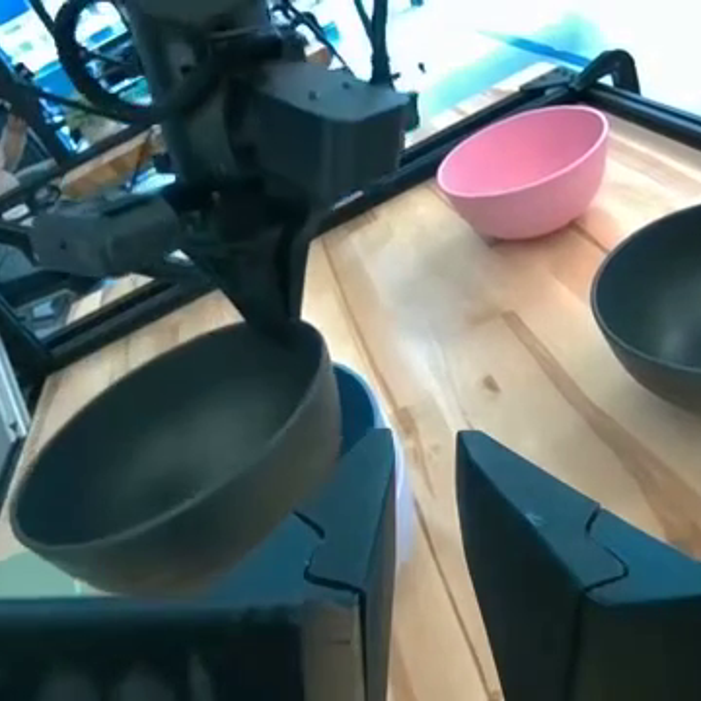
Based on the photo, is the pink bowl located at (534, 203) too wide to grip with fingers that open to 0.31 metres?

no

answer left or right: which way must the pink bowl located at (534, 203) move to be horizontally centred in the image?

left

